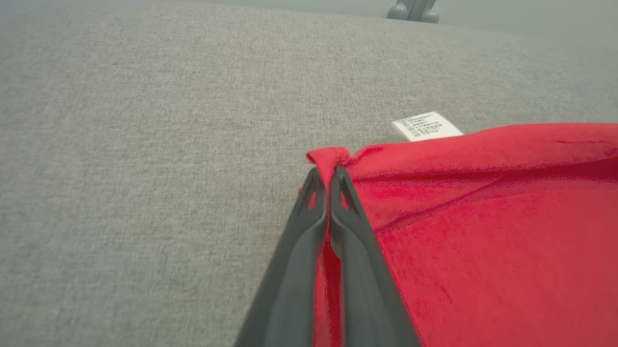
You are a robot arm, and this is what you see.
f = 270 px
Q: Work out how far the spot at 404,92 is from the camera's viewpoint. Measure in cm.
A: About 19.2cm.
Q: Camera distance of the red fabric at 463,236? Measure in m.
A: About 0.139m.
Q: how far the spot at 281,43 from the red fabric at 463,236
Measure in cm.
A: About 18.7cm.
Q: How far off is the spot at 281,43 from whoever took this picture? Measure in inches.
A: About 8.3in.
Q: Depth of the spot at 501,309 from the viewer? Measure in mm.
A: About 124mm.
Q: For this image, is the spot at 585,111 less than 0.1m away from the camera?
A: No.
